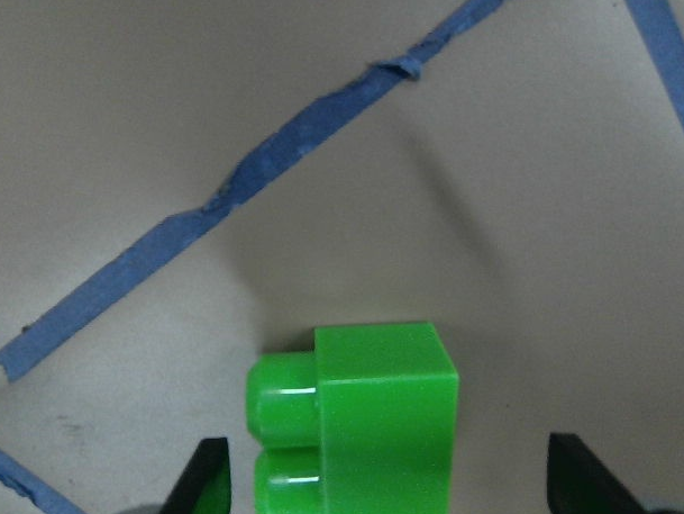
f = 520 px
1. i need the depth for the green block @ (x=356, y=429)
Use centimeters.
14.1cm.
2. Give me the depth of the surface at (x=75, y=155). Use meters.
0.140m.
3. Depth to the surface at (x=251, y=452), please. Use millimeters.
179mm.
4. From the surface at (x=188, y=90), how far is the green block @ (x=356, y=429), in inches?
4.0in.
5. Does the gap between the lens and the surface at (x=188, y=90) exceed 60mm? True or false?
True.
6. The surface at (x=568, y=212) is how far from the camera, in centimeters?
15.7cm.
